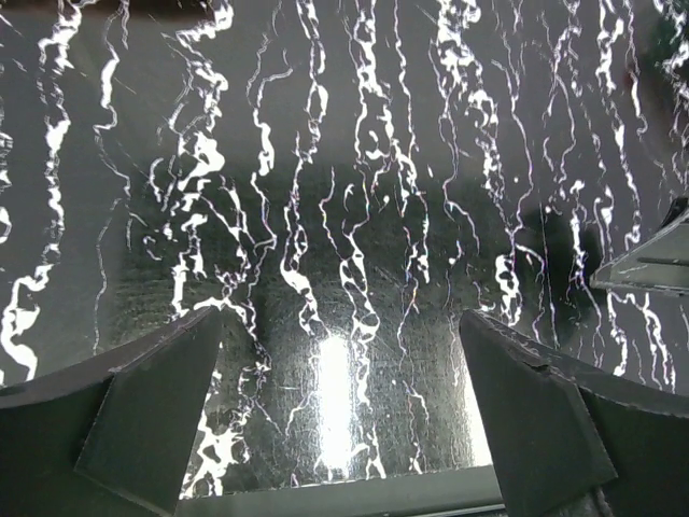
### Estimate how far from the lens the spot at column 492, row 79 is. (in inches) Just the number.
18.9

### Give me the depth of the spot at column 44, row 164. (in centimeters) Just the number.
35.0

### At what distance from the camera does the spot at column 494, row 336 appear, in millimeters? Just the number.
119

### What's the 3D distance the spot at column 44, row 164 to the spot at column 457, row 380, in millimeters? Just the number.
413

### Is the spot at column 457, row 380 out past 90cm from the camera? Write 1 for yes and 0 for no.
0

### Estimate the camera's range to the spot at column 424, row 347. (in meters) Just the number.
0.399

